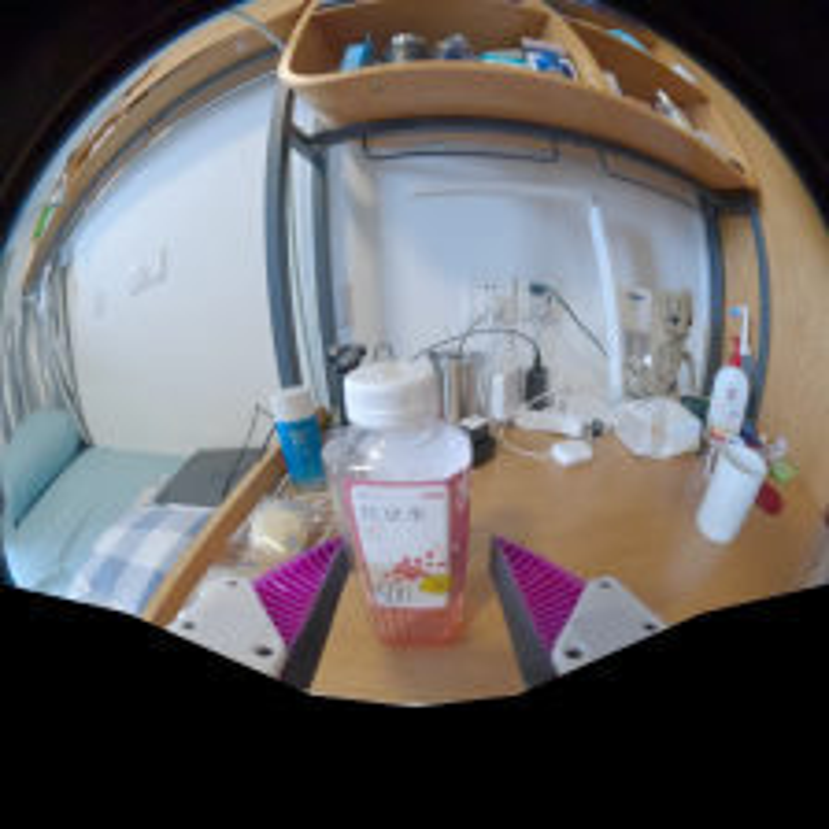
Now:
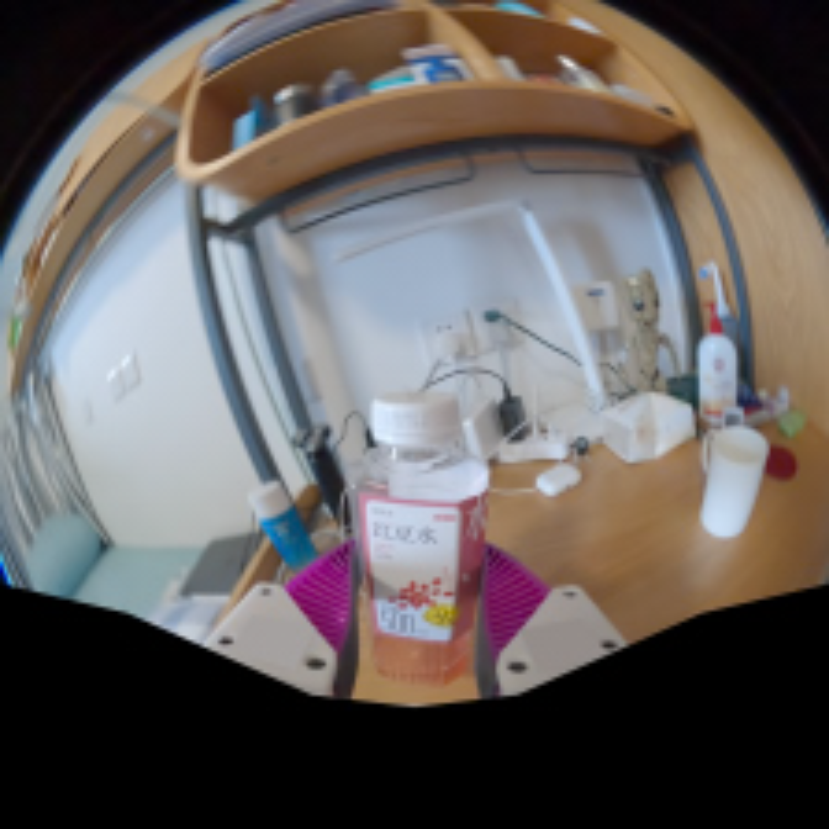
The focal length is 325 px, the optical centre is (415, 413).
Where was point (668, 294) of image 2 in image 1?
[698, 319]
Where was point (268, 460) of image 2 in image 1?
[295, 367]
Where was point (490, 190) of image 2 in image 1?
[562, 177]
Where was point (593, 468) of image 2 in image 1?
[603, 451]
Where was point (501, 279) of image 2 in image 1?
[553, 258]
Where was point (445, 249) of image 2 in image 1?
[509, 216]
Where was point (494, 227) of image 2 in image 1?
[558, 210]
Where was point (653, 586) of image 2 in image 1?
[649, 567]
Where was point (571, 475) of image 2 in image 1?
[585, 451]
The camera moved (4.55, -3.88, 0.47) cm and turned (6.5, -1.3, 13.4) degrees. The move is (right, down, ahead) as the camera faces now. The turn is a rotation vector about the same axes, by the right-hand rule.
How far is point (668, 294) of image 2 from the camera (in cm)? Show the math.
Same point in image 1: (698, 319)
Lens distortion: too large to triangulate
Depth ≈ 49.3 cm
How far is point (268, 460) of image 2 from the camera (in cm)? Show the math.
Same point in image 1: (295, 367)
Lens distortion: too large to triangulate
Depth ≈ 39.6 cm
